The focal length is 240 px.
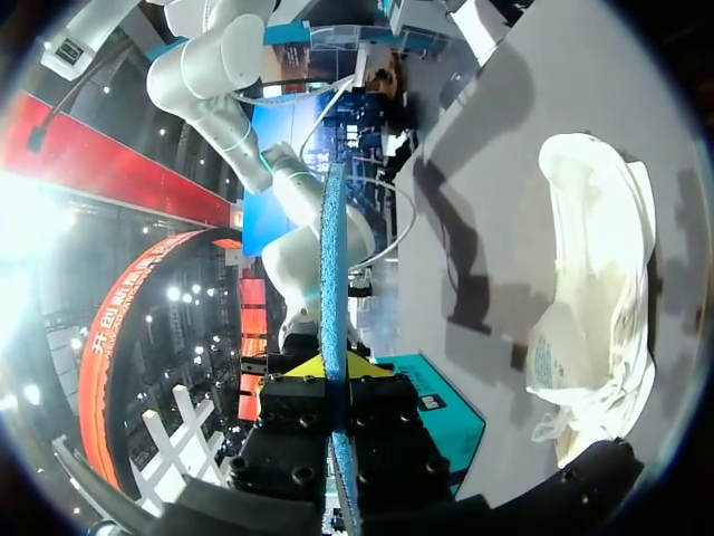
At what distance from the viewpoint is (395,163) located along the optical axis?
2948mm

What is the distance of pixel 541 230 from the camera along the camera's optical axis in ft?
0.71

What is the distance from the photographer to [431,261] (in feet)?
1.94

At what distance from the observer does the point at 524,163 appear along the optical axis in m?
0.23

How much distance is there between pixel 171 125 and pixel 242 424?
940.6cm

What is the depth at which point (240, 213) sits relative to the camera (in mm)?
6866

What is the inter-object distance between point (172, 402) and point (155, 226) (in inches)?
171.49

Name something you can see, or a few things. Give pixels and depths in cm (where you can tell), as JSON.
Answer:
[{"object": "shoe", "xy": [602, 290]}, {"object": "insole", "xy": [331, 256], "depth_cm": 8.8}]

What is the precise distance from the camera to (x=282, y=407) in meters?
0.07

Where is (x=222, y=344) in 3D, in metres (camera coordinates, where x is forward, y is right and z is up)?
(6.851, -4.192, -2.645)

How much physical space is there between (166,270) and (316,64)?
219.50 inches

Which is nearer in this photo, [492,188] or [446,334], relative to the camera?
[492,188]

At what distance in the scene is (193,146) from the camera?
525.1cm

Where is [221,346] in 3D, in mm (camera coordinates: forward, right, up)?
(6802, -4220, -2714)

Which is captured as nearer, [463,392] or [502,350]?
[502,350]

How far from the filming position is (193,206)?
478.5 centimetres

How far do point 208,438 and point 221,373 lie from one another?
2.35m
